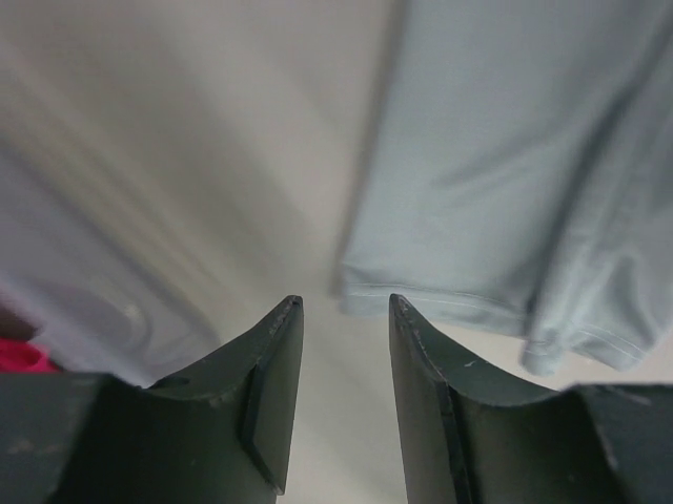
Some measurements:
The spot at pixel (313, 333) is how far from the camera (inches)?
10.4 inches
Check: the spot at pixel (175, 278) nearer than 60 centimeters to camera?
Yep
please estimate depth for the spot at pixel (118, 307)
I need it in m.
0.255 meters
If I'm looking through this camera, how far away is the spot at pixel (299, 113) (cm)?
19.4 centimeters
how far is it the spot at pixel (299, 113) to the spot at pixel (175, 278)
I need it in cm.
12.4 centimeters
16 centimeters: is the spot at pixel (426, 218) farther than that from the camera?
Yep
